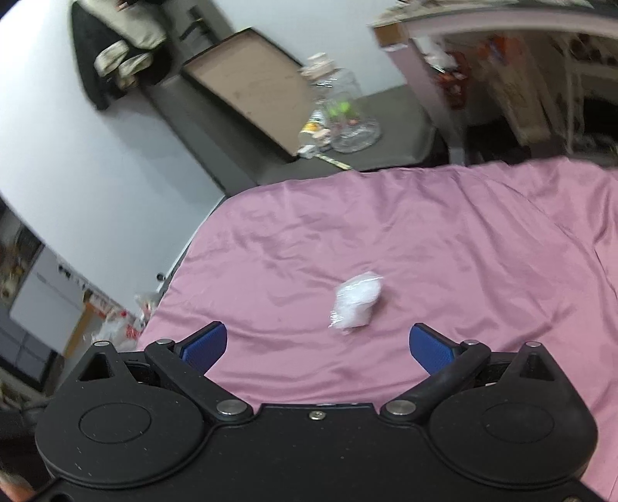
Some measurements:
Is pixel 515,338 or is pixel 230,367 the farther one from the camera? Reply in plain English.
Pixel 230,367 lies farther out.

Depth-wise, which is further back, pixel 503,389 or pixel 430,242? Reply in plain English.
Pixel 430,242, by depth.

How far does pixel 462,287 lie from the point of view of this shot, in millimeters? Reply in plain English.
The camera is 266 mm from pixel 462,287.

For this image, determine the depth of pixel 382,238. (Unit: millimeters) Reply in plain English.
Roughly 361 mm.

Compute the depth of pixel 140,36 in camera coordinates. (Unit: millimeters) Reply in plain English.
It's 722 mm away.

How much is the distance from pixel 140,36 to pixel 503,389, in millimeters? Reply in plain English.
The distance is about 1335 mm.

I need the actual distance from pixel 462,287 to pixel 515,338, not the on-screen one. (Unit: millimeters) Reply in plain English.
Roughly 78 mm in a straight line.

